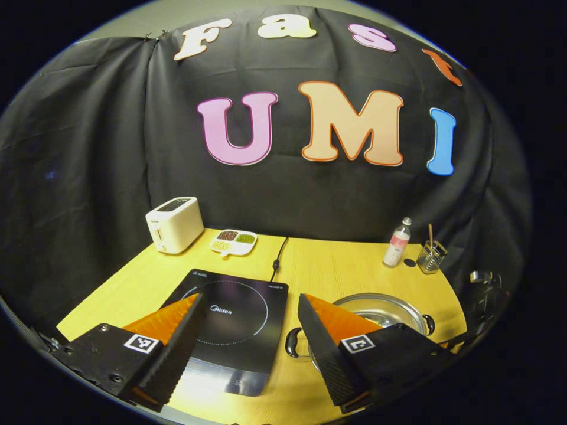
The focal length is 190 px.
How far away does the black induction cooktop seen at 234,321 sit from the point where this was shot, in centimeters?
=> 30.9 cm.
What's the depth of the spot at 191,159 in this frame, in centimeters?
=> 65.5 cm.
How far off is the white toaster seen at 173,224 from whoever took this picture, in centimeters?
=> 52.8 cm.
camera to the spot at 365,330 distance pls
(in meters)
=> 0.084 m.
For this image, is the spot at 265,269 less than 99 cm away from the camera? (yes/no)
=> Yes.
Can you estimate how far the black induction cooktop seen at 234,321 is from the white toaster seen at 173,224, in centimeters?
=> 39.6 cm.
